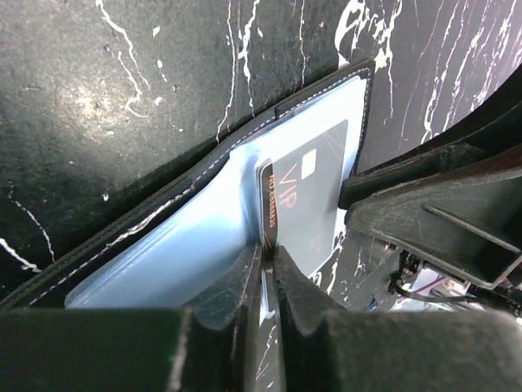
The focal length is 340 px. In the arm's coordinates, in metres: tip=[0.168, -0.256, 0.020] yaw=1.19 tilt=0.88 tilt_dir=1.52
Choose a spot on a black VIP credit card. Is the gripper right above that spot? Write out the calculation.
Black VIP credit card: at (300, 183)
Where the gripper would land: (254, 245)
Gap right in the image ≈ 0.018 m
Gap up in the image ≈ 0.028 m
Image right, in the arm's axes = (cos(yaw), sin(yaw)) = (cos(1.19), sin(1.19)) = (0.372, 0.928)
Image up, in the arm's axes = (-sin(yaw), cos(yaw)) = (-0.928, 0.372)
Move = gap right · image right + gap up · image up = 0.018 · (0.372, 0.928) + 0.028 · (-0.928, 0.372) = (-0.019, 0.027) m
Target = tip + move = (0.168, -0.256) + (-0.019, 0.027) = (0.149, -0.229) m
Distance to move = √((-0.019)² + 0.027²) = 0.033 m
Lined up (within 0.02 m)? 0.033 ≥ 0.02, so no
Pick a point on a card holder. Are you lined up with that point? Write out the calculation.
Card holder: at (48, 289)
Where the gripper would land: (254, 245)
Gap right in the image ≈ -0.076 m
Gap up in the image ≈ 0.035 m, after correcting for the viewing angle (in raw pixels, the point is below the landing spot)
Image right, in the arm's axes = (cos(yaw), sin(yaw)) = (cos(1.19), sin(1.19)) = (0.372, 0.928)
Image up, in the arm's axes = (-sin(yaw), cos(yaw)) = (-0.928, 0.372)
Move = gap right · image right + gap up · image up = -0.076 · (0.372, 0.928) + 0.035 · (-0.928, 0.372) = (-0.061, -0.058) m
Target = tip + move = (0.168, -0.256) + (-0.061, -0.058) = (0.107, -0.314) m
Distance to move = √((-0.061)² + (-0.058)²) = 0.084 m
Lined up (within 0.02 m)? 0.084 ≥ 0.02, so no
